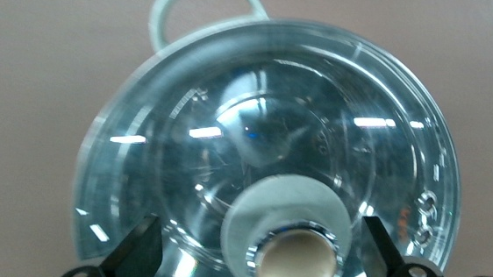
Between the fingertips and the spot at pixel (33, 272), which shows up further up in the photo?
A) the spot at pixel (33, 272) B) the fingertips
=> B) the fingertips
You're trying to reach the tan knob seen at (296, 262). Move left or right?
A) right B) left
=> A) right
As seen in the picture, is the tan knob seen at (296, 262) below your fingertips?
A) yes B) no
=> A) yes
